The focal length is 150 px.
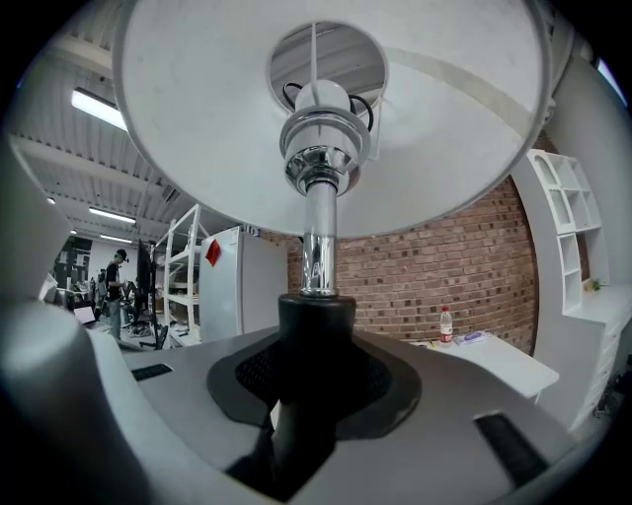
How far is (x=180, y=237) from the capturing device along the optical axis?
65.58 inches

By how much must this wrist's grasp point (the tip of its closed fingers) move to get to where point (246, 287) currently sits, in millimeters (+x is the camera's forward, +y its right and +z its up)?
(747, -422, -164)

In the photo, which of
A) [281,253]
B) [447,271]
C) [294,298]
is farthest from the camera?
[281,253]

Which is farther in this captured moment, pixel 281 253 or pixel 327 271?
pixel 281 253

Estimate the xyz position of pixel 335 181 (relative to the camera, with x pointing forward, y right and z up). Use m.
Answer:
(0.090, 0.012, 0.045)

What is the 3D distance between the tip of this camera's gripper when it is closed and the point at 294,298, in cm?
4.5

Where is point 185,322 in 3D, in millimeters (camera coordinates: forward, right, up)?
(1358, -1583, -844)

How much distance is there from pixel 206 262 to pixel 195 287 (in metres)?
0.853

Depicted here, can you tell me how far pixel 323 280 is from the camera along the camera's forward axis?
2.94 inches

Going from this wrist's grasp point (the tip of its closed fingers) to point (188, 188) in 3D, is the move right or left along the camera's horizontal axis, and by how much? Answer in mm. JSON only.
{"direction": "left", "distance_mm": 105}

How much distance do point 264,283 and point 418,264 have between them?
3.548 feet

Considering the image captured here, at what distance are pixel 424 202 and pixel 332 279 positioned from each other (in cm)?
11.5

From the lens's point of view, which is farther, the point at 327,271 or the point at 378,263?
the point at 378,263

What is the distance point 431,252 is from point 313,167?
3.693 feet

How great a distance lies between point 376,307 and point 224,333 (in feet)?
3.406

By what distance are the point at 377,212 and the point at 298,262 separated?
1223 mm

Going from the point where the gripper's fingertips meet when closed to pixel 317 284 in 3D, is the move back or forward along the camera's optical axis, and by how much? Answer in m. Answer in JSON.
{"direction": "back", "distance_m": 0.032}

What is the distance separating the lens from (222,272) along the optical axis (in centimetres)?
85.5

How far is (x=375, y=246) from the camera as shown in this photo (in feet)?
3.480

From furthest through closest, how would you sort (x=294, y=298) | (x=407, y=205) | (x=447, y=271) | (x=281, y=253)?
(x=281, y=253) > (x=447, y=271) > (x=407, y=205) > (x=294, y=298)

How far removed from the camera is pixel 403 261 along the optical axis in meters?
0.962

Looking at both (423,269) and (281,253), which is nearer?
(423,269)

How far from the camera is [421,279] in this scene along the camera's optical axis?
0.891 m

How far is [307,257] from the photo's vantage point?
0.079 metres

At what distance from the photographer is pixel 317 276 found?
0.075 meters

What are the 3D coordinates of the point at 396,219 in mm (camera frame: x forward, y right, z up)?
(127, 74, 30)

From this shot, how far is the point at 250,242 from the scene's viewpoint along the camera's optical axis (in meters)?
0.931
